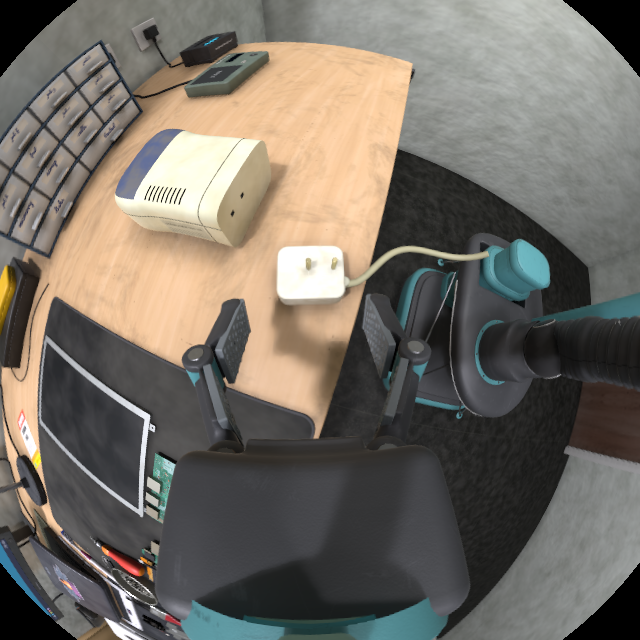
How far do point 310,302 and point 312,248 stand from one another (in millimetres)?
43

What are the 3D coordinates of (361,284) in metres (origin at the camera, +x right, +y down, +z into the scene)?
(0.036, -0.031, 0.208)

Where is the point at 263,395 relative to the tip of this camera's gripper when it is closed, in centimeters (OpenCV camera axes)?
(-3.9, 6.2, 5.6)

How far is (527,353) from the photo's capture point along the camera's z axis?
0.365 m

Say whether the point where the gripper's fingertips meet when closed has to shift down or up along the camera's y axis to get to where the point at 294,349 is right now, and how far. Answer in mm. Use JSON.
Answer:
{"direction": "down", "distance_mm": 23}

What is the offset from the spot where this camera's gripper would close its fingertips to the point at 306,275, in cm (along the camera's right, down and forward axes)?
(-0.2, -3.5, 4.5)

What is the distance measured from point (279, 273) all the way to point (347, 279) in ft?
0.176

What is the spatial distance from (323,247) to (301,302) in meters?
0.047

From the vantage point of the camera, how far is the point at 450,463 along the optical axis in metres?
0.883

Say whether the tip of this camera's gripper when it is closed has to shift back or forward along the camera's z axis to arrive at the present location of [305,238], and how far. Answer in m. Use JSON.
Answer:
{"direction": "forward", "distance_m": 0.077}

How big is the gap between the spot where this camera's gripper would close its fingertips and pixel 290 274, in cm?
5.9

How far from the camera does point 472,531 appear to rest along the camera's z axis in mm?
812

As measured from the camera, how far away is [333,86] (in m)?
0.257

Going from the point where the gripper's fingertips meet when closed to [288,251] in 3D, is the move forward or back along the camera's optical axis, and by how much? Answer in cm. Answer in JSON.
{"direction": "forward", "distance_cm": 4.8}

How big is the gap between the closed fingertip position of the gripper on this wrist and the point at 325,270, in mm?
62

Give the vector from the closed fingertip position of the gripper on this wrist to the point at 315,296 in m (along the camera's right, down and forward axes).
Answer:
(0.005, -0.019, 0.043)

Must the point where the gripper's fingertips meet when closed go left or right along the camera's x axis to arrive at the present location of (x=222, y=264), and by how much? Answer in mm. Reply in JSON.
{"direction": "left", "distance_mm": 82}

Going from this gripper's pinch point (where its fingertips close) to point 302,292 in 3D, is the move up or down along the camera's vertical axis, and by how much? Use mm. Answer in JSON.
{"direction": "up", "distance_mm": 22}

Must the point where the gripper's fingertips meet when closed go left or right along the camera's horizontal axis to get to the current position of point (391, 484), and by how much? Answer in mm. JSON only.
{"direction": "right", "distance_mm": 24}

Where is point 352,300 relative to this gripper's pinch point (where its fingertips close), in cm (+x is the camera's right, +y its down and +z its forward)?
(3.6, -1.8, 7.0)
